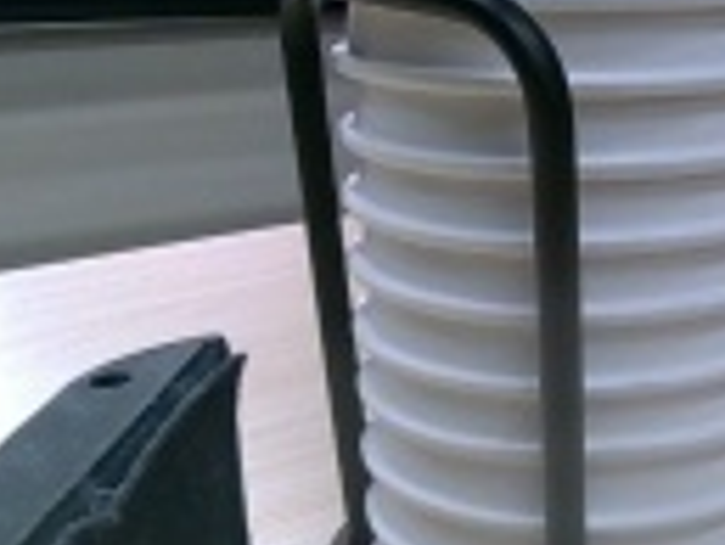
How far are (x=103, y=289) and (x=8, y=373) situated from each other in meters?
0.093

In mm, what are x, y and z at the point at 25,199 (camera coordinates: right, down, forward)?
(-394, -86, 1571)

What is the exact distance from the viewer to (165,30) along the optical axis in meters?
1.607

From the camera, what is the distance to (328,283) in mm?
232

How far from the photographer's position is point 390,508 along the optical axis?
0.740 ft

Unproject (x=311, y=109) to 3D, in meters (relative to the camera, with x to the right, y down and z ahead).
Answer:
(-0.008, -0.029, 0.222)

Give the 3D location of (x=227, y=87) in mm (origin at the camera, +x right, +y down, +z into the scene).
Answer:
(-166, -241, 1664)

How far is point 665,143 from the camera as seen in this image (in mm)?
184

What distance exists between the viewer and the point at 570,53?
181 mm

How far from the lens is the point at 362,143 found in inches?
8.18

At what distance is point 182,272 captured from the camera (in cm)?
52.9

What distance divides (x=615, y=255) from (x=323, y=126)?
62 mm

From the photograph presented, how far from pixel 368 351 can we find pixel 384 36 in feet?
0.182

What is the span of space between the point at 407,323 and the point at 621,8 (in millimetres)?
64

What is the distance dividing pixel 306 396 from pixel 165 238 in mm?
1303

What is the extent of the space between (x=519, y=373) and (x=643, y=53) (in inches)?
2.14

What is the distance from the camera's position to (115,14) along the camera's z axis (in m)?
1.351

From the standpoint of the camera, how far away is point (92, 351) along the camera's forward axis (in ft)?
1.436
